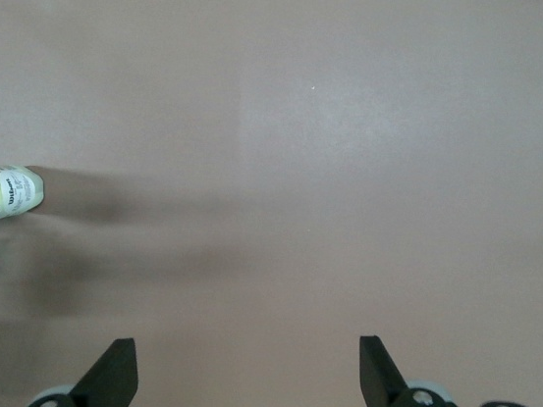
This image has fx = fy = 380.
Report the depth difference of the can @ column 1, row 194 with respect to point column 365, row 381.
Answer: 333 millimetres
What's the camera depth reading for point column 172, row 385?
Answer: 634 millimetres
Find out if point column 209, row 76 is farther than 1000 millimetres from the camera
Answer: no
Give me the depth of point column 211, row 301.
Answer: 615 millimetres
